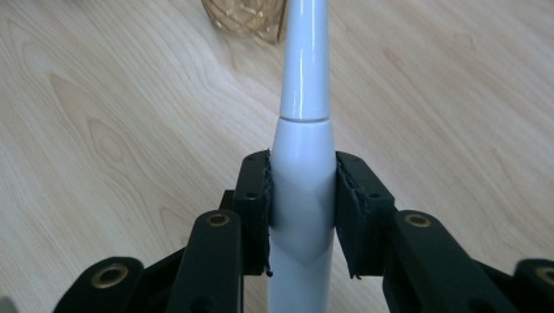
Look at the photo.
Check whether the camera can see a toothbrush. Answer yes or no.
Answer: Yes
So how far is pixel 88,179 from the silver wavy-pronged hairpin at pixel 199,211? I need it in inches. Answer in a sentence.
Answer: There isn't a silver wavy-pronged hairpin in this view.
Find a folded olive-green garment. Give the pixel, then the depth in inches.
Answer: The camera can't see the folded olive-green garment from here.
What is the depth value of pixel 473,209? I need it in inches. Tell me briefly.
Answer: Roughly 8.4 inches.
